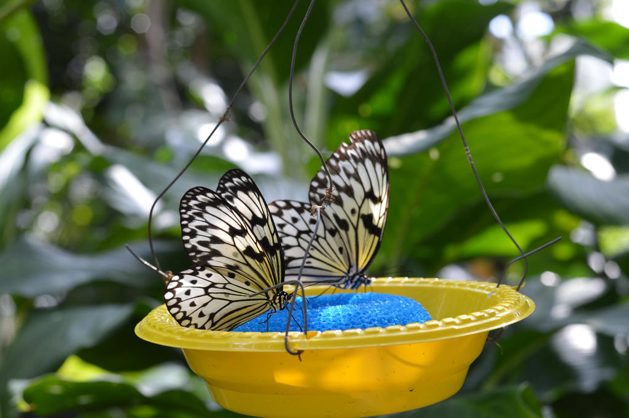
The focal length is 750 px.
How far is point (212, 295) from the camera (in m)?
0.335
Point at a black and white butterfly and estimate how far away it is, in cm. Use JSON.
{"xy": [227, 257], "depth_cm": 34.2}
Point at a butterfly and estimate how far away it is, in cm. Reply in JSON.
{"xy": [339, 216], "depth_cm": 37.6}
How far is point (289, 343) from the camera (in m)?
0.277
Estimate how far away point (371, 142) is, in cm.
37.7
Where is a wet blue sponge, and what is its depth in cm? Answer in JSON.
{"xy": [344, 313], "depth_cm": 33.6}
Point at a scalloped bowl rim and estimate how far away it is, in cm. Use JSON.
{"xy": [349, 337], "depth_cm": 28.0}
